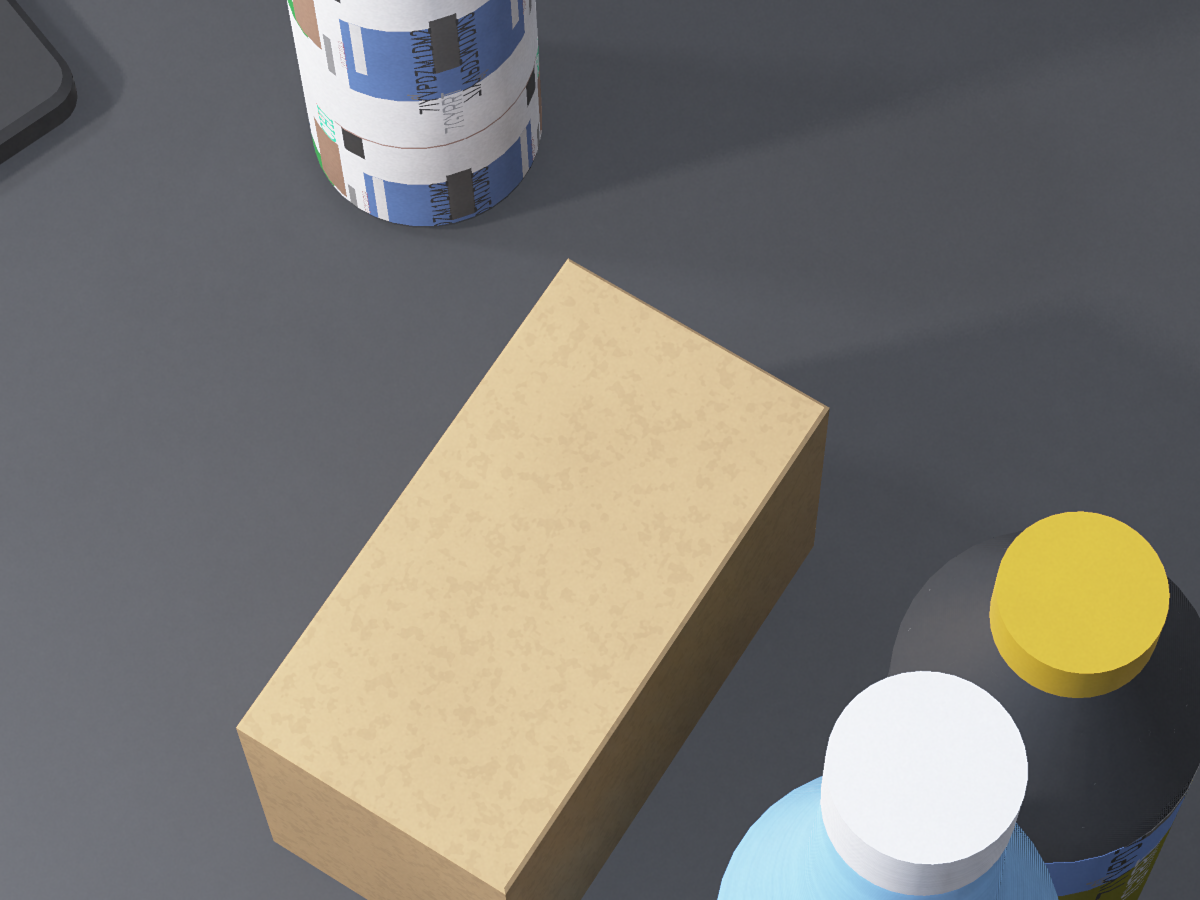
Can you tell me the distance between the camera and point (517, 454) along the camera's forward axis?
726mm

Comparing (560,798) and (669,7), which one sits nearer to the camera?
(560,798)

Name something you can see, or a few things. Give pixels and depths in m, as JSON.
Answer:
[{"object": "box", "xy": [541, 610], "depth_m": 0.713}]

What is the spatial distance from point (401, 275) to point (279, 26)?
7.1cm

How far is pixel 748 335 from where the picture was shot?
2.695ft

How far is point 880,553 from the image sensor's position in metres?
0.801

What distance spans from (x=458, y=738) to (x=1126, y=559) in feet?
0.469

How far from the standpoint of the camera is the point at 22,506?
808mm

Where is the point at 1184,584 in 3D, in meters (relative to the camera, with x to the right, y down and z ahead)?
(0.128, 0.029, 0.797)

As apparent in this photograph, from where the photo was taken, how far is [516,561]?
0.717 meters

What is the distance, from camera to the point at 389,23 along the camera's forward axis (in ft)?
2.432

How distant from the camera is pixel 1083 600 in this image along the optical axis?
2.067ft

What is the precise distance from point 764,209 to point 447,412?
0.088m

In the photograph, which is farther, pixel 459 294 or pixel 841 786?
pixel 459 294

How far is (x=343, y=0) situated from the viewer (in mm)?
737

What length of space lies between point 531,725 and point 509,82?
0.156 meters

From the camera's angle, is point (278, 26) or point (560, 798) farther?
point (278, 26)

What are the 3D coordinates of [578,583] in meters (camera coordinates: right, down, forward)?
(-0.004, 0.026, 0.715)
